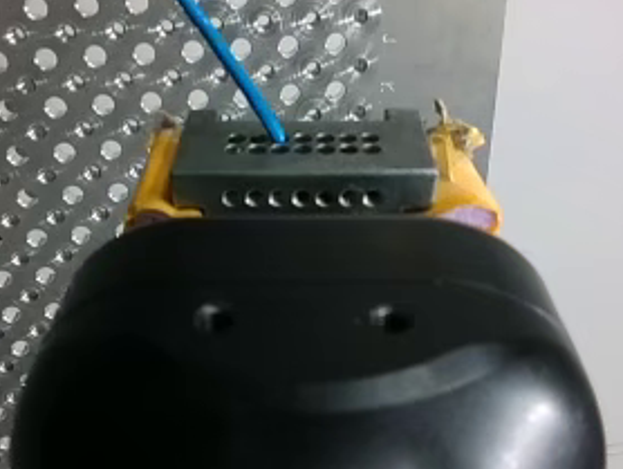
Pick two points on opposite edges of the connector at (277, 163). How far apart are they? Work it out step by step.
Actual size ≈ 4.8 cm
Endpoints: (173, 163), (435, 163)
Size in pixels = 435 - 173 = 262 px
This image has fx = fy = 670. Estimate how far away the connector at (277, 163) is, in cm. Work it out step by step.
Distance from the camera = focal length × actual size / size in pixels = 670 × 4.8 / 262 = 12.3 cm
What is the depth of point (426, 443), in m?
0.070
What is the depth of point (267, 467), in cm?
6.7
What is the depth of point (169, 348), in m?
0.075
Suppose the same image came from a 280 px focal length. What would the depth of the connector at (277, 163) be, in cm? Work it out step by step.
Distance from the camera = focal length × actual size / size in pixels = 280 × 4.8 / 262 = 5.1 cm
